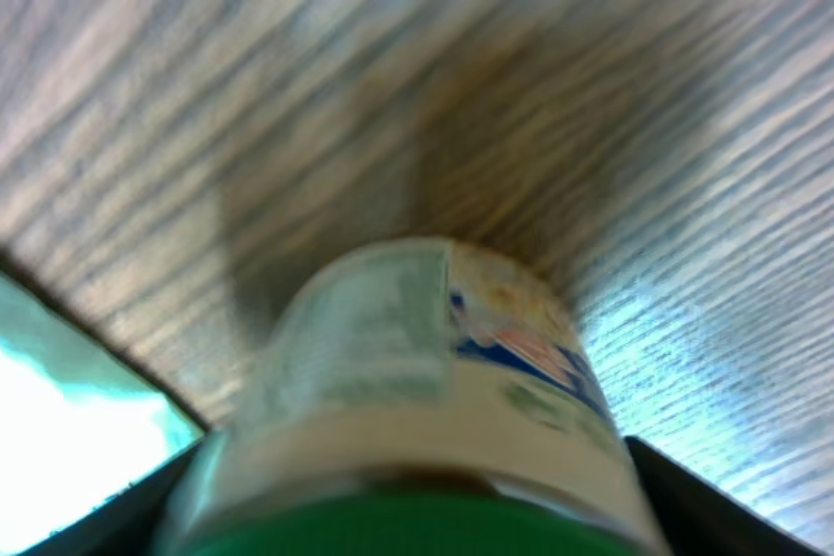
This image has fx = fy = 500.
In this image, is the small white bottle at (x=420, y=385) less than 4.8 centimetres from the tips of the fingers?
yes
